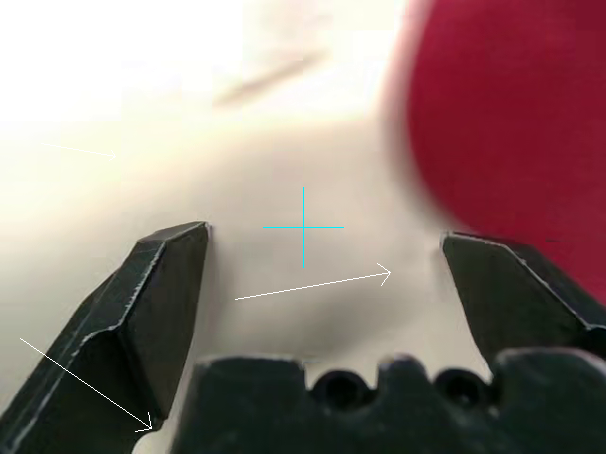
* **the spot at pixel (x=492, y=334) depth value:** 79 mm
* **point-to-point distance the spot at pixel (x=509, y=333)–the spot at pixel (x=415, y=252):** 37 mm
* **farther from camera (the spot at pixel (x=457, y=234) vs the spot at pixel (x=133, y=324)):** the spot at pixel (x=457, y=234)
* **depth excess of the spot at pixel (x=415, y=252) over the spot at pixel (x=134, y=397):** 43 mm
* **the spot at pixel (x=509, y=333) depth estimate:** 73 mm
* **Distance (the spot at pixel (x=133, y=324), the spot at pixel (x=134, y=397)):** 14 mm
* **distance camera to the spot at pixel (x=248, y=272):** 106 mm
